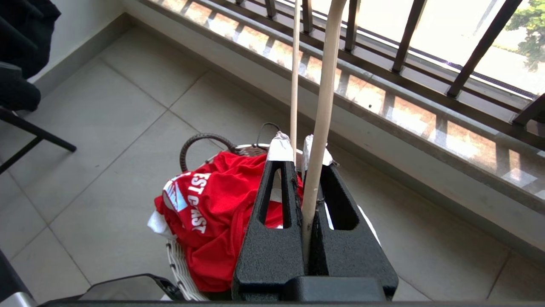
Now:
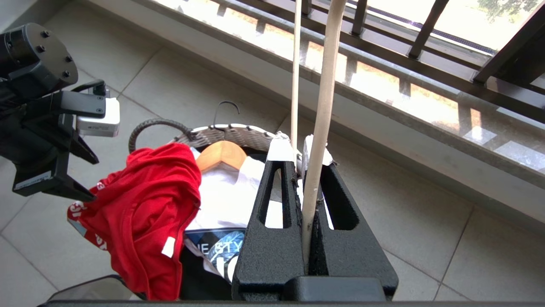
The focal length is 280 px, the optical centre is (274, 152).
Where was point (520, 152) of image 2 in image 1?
out of view
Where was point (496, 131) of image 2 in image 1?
[536, 174]
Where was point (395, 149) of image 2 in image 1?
[427, 183]
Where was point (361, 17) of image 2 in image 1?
[402, 56]
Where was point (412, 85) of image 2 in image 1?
[449, 122]
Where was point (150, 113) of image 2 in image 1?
[193, 129]
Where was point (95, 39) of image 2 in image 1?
[151, 60]
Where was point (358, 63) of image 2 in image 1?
[396, 98]
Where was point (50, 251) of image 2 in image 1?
[87, 248]
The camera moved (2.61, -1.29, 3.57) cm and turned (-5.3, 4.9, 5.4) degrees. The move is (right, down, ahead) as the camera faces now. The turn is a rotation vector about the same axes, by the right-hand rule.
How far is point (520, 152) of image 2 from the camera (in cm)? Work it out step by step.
Same point in image 1: out of view, so can't triangulate
Estimated depth ~ 50.2 cm
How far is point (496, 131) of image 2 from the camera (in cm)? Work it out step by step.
Same point in image 1: (536, 174)
Lens distortion: small
With the camera's turn undone = (536, 174) rotated by (5.3, -4.9, -5.4) degrees = (494, 126)
Shift in y = 126 - 131 = -5 px, too small to triangulate
Estimated depth ~ 51.9 cm
